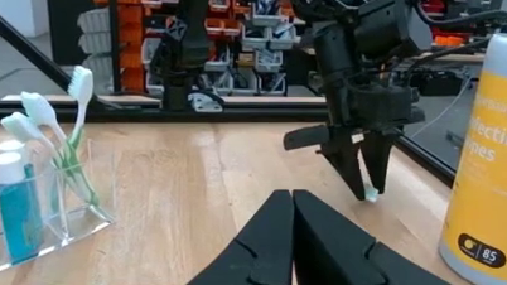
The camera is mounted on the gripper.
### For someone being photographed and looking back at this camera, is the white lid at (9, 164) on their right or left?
right

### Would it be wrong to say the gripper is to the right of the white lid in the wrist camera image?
no

